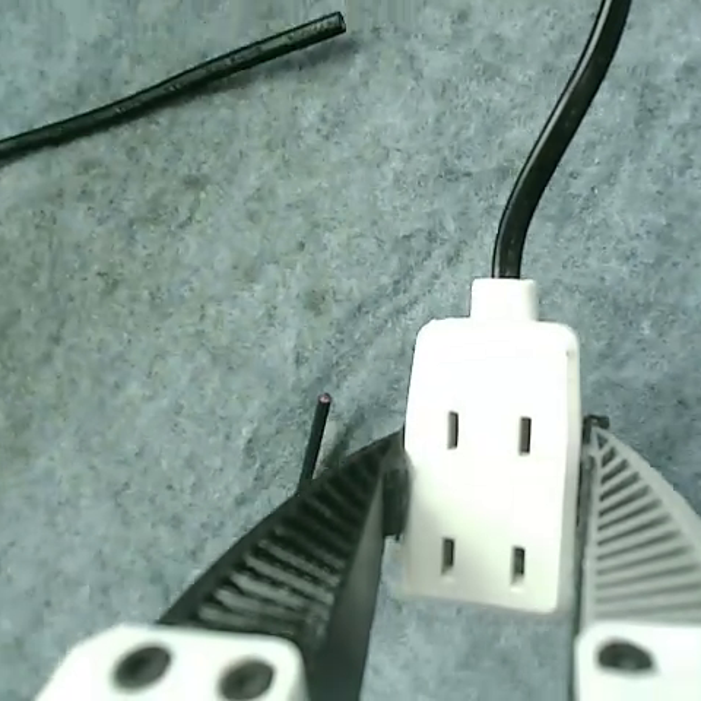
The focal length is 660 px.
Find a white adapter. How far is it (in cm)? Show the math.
Location: (492, 430)
Edges: (488, 605), (496, 280)
Apparent span = √((496 - 488)² + (605 - 280)²) = 325 px
Actual span ≈ 5.7 cm
Distance from the camera = focal length × actual span / apparent span = 660 × 5.7 / 325 = 11.6 cm
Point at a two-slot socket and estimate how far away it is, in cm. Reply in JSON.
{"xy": [454, 415], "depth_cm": 11.9}
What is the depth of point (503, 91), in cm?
16.5
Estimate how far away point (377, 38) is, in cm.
17.0
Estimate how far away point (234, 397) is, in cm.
18.4
